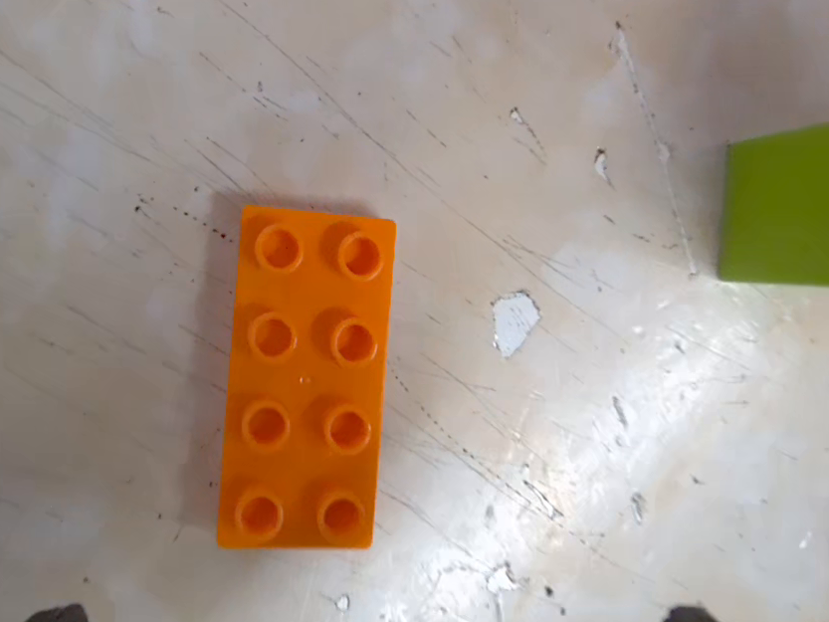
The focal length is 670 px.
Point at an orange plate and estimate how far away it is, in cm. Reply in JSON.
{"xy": [316, 261], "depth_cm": 13.3}
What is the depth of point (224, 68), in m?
0.139
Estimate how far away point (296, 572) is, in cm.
14.3
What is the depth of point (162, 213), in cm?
13.7
